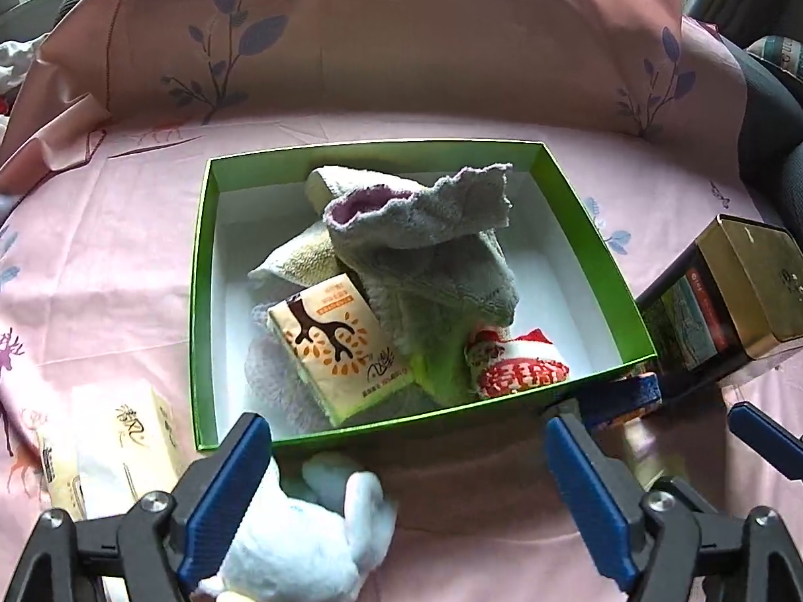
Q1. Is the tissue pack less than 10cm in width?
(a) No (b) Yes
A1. b

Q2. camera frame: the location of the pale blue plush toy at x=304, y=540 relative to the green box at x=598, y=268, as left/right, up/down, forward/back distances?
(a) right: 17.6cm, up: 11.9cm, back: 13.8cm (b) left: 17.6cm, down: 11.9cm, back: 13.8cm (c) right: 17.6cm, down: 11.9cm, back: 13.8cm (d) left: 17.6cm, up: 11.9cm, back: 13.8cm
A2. b

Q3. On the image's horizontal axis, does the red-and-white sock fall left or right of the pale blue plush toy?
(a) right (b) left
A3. a

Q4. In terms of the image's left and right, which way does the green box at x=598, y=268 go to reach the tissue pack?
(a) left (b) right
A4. a

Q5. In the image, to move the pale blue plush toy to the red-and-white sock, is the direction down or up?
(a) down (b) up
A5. b

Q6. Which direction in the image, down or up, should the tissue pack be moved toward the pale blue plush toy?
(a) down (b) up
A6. a

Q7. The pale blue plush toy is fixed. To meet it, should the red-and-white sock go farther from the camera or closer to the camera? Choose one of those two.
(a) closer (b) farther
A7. a

